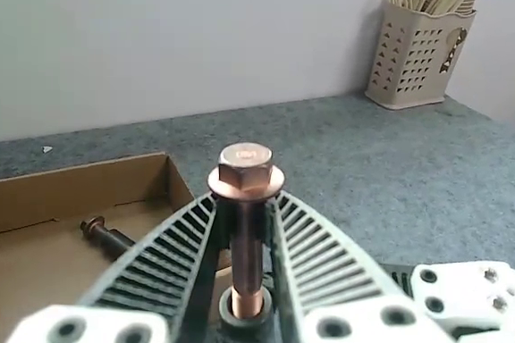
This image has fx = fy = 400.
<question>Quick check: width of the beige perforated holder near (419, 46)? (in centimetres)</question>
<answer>Approx. 13.3cm</answer>
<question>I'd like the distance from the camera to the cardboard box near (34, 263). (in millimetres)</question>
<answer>Approx. 311mm</answer>
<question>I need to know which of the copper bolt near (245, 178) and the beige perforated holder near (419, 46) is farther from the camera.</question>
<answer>The beige perforated holder</answer>
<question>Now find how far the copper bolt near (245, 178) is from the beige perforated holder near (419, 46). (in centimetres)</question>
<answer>Approx. 55.6cm</answer>
